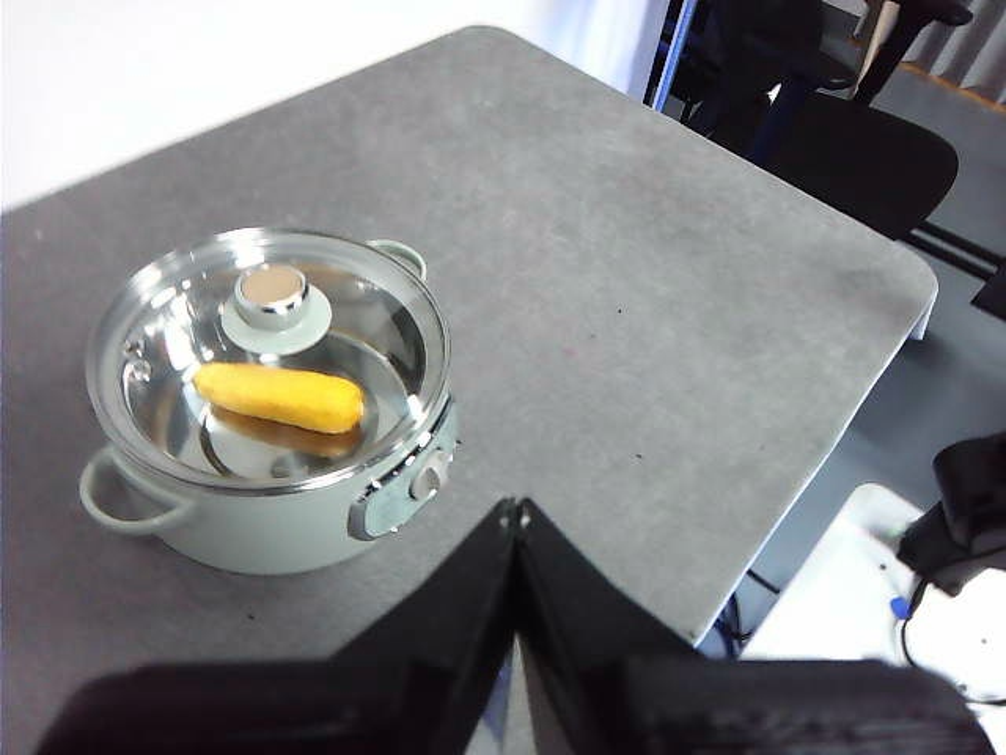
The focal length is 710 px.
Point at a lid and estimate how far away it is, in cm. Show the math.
Position in the image: (302, 299)
Edges: (87, 360), (447, 360)
Size in the image = 447 - 87 = 360 px
Real size ~ 23.6 cm
Depth = focal length * real size / size in the image = 710 * 23.6 / 360 = 46.5 cm
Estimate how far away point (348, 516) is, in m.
0.48
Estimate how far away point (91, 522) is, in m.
0.55
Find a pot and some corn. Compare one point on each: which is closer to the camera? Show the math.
Pot: pixel (245, 494), depth ~ 43.2 cm
Corn: pixel (305, 400), depth ~ 55.0 cm
Compare the depths: 43.2 < 55.0
Answer: pot
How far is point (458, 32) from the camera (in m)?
1.10
